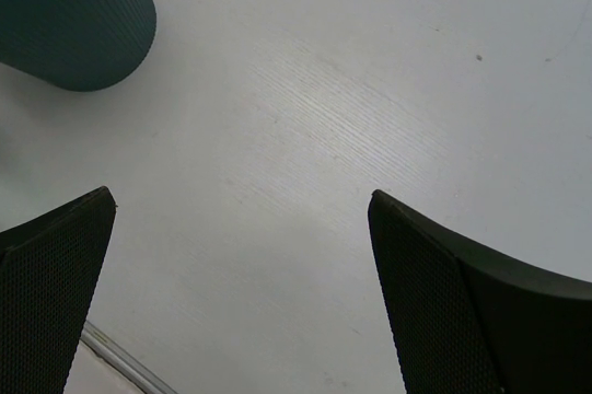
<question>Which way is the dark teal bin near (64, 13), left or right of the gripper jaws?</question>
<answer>left</answer>
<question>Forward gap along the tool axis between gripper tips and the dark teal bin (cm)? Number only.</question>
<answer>20.6</answer>
